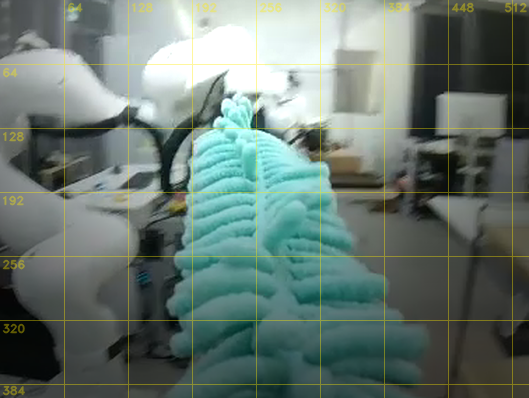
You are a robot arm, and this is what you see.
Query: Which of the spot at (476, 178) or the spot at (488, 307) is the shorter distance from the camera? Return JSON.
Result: {"answer": "spot at (488, 307)"}
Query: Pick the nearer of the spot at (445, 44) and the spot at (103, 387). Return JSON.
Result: {"answer": "spot at (103, 387)"}
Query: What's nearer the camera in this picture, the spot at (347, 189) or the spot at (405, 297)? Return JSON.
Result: {"answer": "spot at (347, 189)"}
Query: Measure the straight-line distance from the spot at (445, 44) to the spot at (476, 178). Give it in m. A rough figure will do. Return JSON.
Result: {"answer_m": 1.7}
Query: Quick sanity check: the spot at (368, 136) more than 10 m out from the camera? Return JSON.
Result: {"answer": false}
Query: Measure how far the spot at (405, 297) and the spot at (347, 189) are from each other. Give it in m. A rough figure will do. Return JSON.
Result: {"answer_m": 1.3}
